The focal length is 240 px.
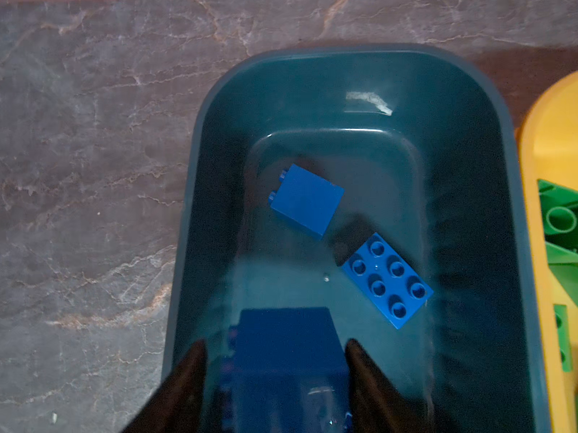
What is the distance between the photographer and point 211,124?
0.14 metres

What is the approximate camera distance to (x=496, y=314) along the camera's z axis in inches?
4.83

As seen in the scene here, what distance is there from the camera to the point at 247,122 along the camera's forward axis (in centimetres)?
17.7

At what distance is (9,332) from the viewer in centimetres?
19.1

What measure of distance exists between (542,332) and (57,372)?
1.007 ft

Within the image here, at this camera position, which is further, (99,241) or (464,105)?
(99,241)

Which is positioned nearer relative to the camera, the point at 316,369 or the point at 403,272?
the point at 316,369

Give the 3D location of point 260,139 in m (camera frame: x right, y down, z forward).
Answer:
(-0.024, -0.058, 0.195)

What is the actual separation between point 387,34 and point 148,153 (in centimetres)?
23.1

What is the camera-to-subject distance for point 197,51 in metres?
0.23

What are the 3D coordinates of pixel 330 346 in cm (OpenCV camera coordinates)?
(1.5, 4.4, 9.0)

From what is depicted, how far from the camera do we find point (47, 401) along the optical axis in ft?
0.59

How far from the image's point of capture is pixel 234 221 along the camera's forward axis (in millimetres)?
183

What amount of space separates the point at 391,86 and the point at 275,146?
3.49 inches

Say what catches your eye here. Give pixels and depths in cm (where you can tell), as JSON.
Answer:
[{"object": "blurred blue lego", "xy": [287, 356]}, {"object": "dark teal container", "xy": [193, 150], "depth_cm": 13.4}]

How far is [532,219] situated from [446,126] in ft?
0.22

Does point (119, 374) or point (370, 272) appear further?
point (119, 374)

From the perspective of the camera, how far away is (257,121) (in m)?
0.18
